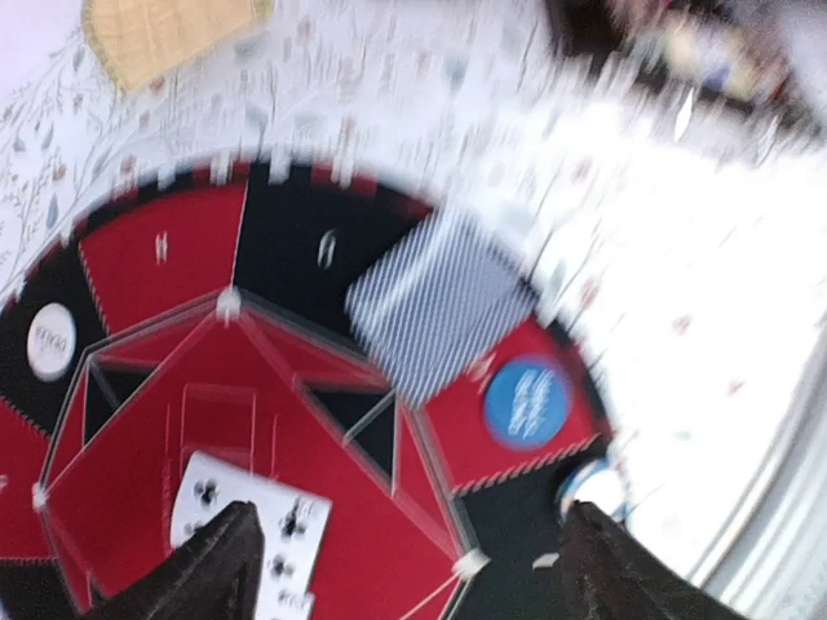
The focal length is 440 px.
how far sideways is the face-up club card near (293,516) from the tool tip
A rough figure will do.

left: 6cm

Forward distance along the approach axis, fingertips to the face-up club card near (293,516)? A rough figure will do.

8cm

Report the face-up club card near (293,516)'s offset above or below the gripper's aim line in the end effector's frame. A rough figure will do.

down: 11cm

